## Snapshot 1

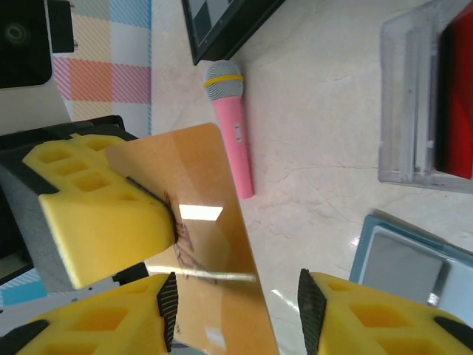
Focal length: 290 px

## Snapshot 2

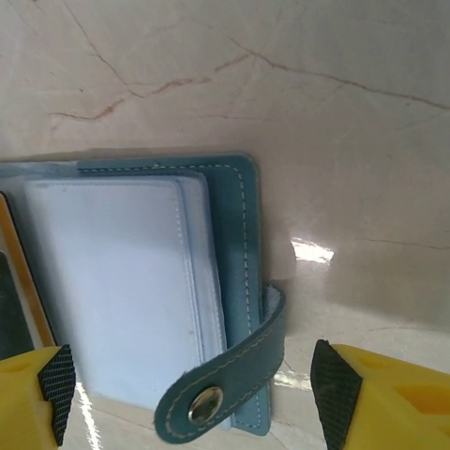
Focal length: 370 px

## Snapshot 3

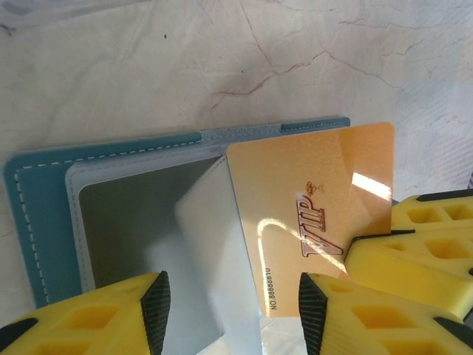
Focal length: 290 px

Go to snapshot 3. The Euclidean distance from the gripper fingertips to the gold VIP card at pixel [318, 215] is 4.0 centimeters.
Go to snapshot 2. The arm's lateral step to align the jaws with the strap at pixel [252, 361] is 1.5 centimeters right.
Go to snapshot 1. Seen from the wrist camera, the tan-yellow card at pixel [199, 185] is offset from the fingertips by 1.1 centimeters left.
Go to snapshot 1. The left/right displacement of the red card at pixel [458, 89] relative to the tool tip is 11.7 centimeters right.
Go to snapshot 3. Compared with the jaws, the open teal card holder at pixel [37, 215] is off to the left.
